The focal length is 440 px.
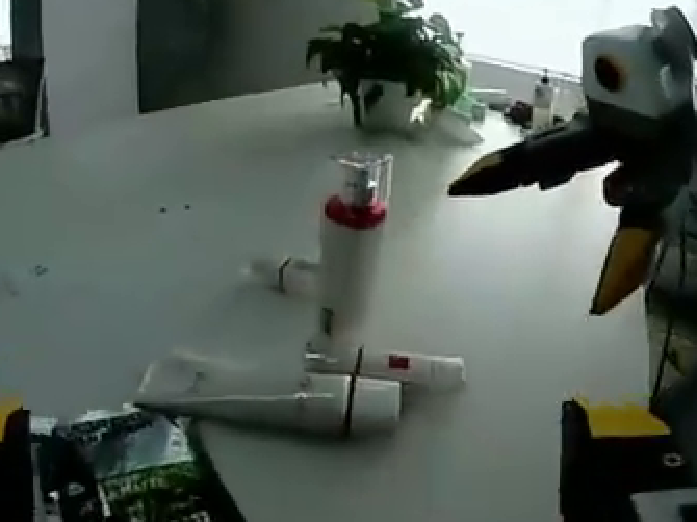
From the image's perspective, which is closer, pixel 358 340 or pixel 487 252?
pixel 358 340

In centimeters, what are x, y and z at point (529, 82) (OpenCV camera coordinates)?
(100.1, -92.4, 208.2)

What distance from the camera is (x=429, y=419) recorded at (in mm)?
309

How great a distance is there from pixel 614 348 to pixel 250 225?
0.451m

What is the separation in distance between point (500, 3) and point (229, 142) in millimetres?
1970

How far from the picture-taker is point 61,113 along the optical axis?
2.188 meters

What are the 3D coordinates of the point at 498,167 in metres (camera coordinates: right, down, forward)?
(0.107, -0.063, 0.294)

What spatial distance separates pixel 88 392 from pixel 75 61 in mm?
2704

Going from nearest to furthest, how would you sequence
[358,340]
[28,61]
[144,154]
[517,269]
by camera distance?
[358,340] < [517,269] < [144,154] < [28,61]

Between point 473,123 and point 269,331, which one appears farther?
point 473,123

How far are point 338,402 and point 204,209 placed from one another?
1.263 ft

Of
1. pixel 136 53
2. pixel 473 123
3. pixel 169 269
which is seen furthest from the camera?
pixel 136 53

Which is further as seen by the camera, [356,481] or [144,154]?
[144,154]

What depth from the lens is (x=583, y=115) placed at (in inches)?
10.90

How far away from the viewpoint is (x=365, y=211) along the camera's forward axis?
0.311 m

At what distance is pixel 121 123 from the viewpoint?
37.56 inches

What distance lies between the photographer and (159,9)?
2.703 metres

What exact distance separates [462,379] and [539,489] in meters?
0.105

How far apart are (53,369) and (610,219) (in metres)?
0.819

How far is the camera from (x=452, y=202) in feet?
2.197

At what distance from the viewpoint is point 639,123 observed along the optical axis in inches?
8.87

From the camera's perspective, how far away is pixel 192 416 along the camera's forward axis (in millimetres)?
286

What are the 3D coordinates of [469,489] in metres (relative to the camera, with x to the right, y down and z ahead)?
(0.083, 0.152, 0.256)
